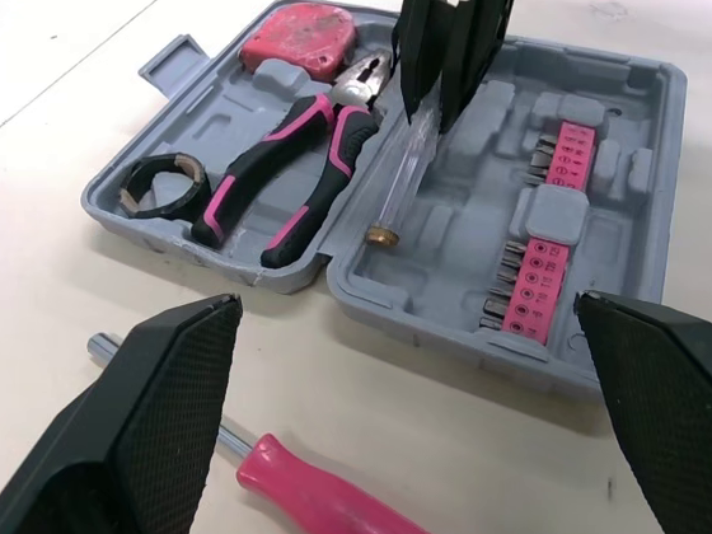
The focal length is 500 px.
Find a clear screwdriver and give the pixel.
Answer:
(399, 183)

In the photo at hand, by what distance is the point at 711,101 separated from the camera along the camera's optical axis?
257 mm

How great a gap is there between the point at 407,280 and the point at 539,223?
0.06m

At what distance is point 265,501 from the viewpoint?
0.17m

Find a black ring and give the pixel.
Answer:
(164, 183)

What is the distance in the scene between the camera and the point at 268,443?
0.17m

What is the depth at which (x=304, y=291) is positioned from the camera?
0.712ft

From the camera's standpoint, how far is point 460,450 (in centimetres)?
17.2

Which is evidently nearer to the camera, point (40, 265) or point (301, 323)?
point (301, 323)

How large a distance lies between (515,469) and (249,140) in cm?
20.1

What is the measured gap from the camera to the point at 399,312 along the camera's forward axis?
0.605 ft

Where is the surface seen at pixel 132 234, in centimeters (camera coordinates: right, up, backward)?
(-10.5, 1.5, -23.8)

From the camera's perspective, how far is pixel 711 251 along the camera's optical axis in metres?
0.20

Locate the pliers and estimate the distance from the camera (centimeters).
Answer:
(323, 198), 22.6 centimeters

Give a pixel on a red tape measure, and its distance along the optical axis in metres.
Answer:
[301,37], 0.305 metres

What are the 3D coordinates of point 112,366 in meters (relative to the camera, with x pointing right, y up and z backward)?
(-0.033, -0.013, -0.068)

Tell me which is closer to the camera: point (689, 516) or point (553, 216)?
point (689, 516)

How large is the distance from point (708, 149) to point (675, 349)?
21.9cm

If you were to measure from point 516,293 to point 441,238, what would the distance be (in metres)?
0.04

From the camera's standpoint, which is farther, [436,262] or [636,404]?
[436,262]

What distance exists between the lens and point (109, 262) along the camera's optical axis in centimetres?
24.6
